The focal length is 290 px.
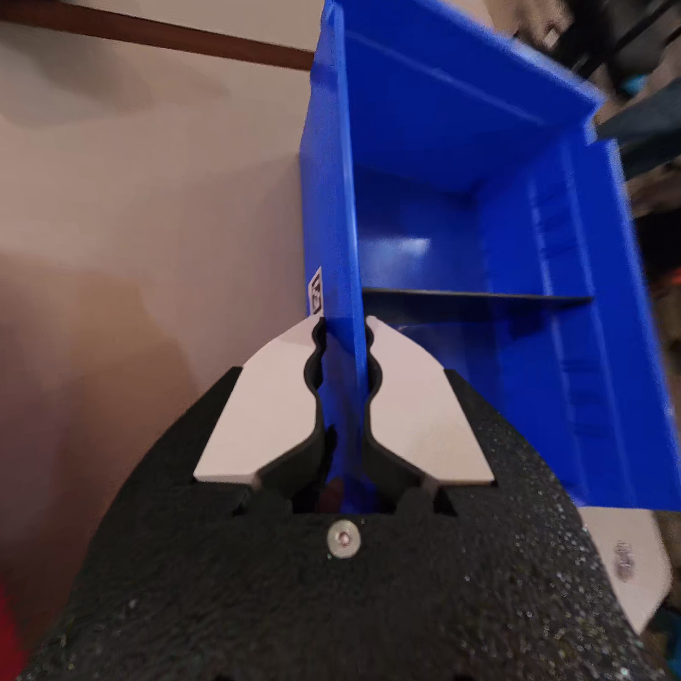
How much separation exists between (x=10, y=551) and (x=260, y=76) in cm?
32.2

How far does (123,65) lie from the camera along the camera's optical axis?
0.18 m

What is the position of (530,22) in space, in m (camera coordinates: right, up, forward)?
(1.226, 2.055, 1.848)

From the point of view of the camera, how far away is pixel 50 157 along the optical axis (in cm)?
15.9

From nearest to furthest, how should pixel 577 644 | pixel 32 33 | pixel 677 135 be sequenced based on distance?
pixel 577 644 < pixel 32 33 < pixel 677 135

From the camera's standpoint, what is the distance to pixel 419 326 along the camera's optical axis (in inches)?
9.19

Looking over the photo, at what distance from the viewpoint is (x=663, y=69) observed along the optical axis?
271.7 centimetres

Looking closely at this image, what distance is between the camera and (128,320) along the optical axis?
16.1 centimetres

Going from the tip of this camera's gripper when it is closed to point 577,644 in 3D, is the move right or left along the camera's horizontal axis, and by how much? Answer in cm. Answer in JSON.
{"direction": "right", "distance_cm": 3.2}

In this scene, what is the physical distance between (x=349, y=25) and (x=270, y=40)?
11.9 centimetres

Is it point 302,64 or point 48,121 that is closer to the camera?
point 48,121

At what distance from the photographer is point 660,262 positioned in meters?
1.27

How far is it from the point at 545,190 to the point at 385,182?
0.13 meters

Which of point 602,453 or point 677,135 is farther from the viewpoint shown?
point 677,135

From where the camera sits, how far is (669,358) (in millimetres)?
1921

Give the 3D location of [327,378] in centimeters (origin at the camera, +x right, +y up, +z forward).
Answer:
(-0.7, -2.0, 14.7)

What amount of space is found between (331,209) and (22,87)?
0.19m

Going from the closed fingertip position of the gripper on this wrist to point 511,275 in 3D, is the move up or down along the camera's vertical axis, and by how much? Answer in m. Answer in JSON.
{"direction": "up", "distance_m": 0.049}

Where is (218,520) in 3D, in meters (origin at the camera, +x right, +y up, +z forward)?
(-0.024, -0.035, 0.055)

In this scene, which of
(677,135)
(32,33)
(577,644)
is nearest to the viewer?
(577,644)

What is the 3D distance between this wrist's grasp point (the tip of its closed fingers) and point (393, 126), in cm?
16.7

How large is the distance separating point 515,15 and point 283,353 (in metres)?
2.88

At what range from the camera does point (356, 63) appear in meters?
0.17

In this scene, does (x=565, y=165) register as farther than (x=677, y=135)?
No

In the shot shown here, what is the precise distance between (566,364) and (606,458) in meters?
0.07

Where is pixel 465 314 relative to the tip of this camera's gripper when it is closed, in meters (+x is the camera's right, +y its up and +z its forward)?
(0.097, 0.011, 0.078)

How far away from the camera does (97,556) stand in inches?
1.98
